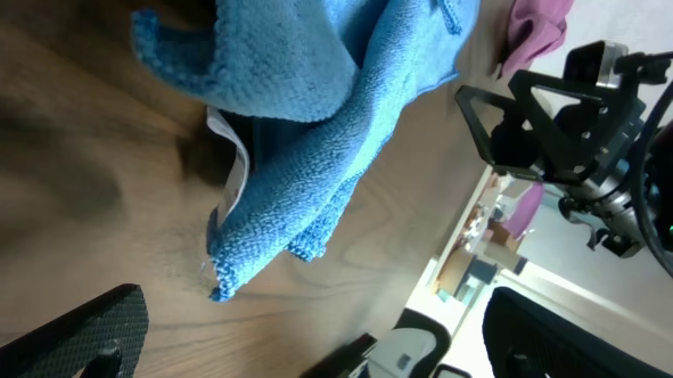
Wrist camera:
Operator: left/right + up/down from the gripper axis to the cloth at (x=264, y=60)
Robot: It's 10 mm to the left and 58 mm up.
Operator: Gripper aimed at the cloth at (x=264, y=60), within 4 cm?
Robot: No
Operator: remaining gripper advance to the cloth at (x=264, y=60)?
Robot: Looks like 15 mm.
